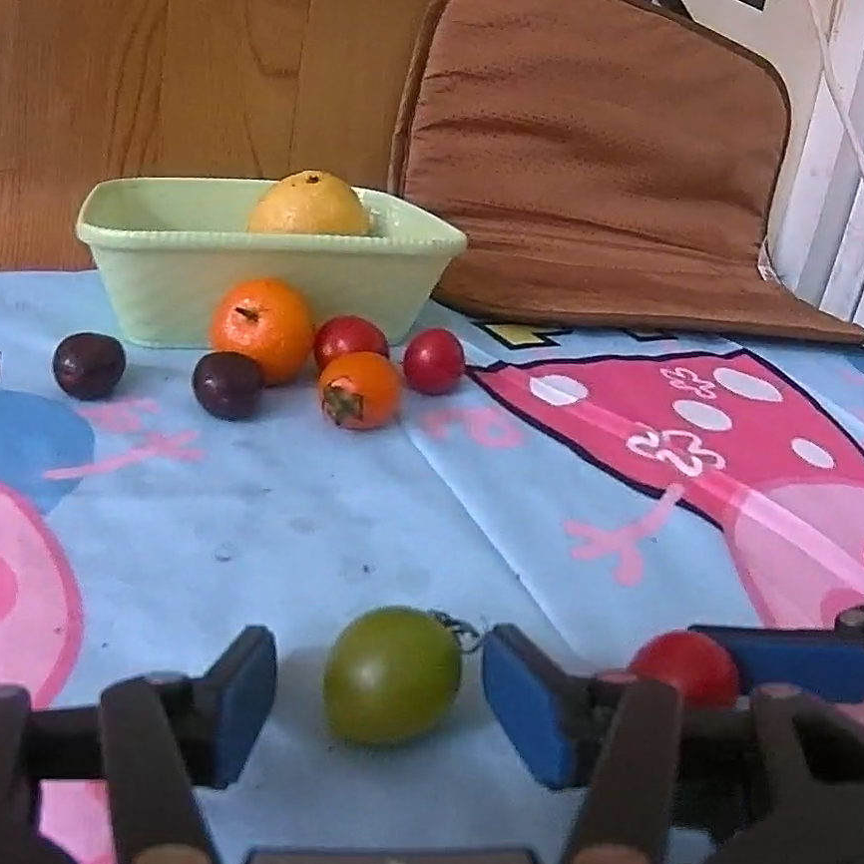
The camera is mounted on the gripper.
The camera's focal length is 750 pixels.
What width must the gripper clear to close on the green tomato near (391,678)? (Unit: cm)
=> roughly 2.7 centimetres
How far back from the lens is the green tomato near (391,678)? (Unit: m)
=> That's 0.140 metres.
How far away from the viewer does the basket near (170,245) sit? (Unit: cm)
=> I'd say 26.5 centimetres.
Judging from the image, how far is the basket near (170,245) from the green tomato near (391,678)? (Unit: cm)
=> 19.6 centimetres or so.
